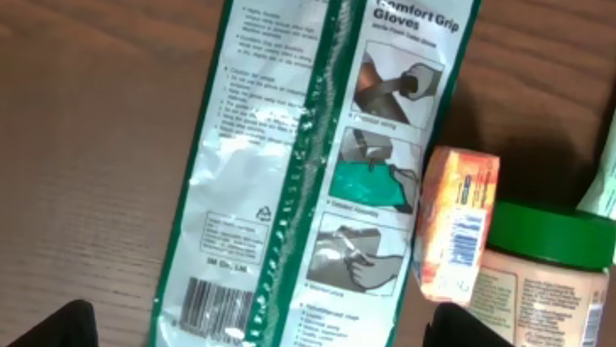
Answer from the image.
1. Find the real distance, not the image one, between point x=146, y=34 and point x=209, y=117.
approx. 0.058 meters
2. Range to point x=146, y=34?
approx. 0.292 meters
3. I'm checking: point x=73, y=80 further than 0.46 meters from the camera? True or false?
false
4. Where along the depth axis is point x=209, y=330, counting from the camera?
approx. 0.305 meters
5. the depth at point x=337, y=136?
approx. 0.298 meters
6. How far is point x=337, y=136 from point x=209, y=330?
approx. 0.128 meters
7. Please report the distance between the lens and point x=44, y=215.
approx. 0.298 meters
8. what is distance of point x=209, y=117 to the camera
approx. 0.296 meters
